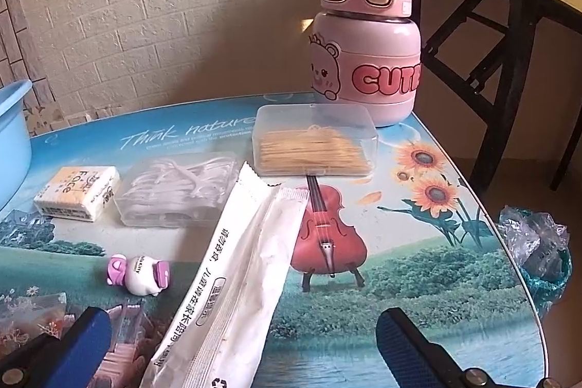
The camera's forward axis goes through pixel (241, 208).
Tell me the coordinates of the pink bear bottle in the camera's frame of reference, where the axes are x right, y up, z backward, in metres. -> (0.096, 0.142, -0.208)
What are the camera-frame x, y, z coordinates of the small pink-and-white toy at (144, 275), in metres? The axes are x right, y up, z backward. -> (-0.052, -0.031, -0.156)
